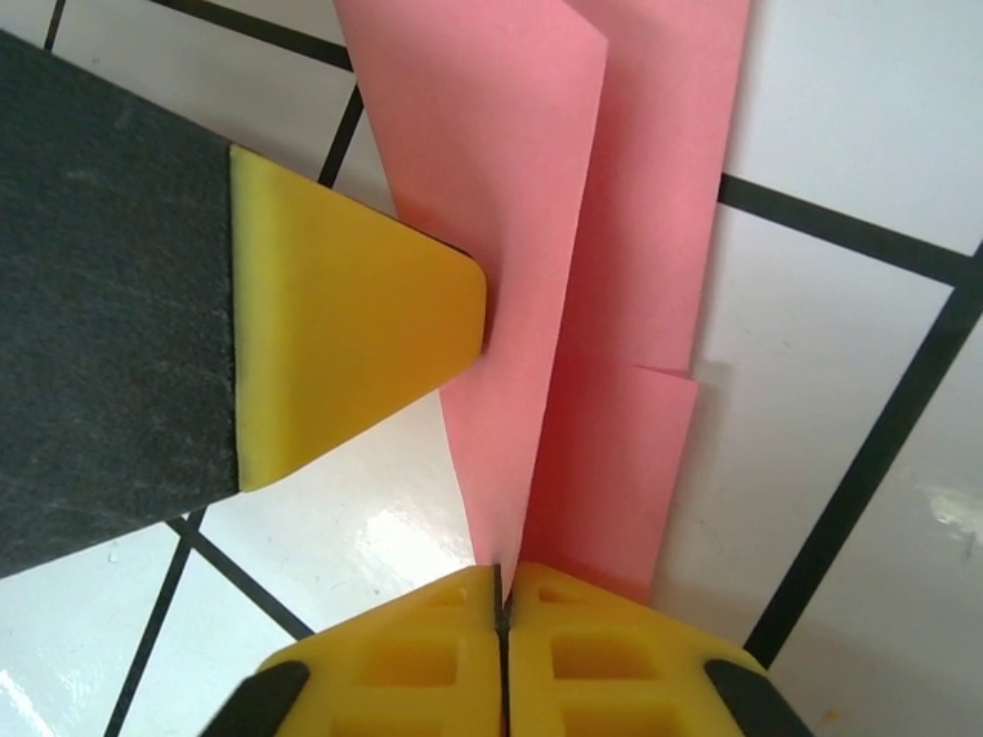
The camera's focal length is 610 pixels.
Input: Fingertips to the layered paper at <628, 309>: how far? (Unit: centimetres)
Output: Distance is 4.8 cm.
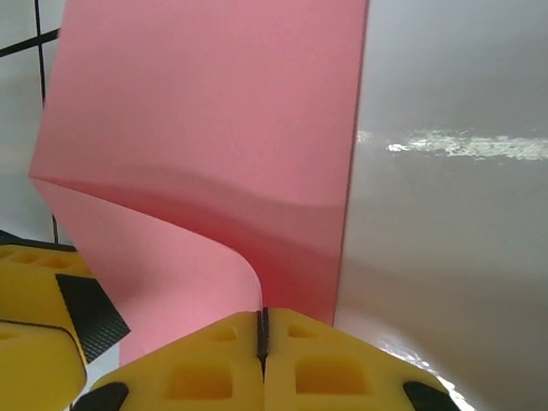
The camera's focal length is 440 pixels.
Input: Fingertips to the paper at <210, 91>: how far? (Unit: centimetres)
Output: Distance is 6.6 cm.
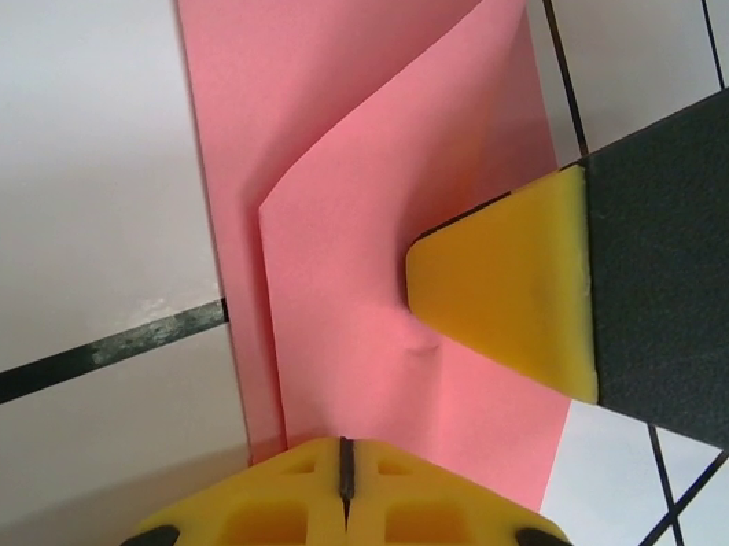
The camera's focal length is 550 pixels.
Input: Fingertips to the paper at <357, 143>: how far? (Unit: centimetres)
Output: Distance is 6.1 cm.
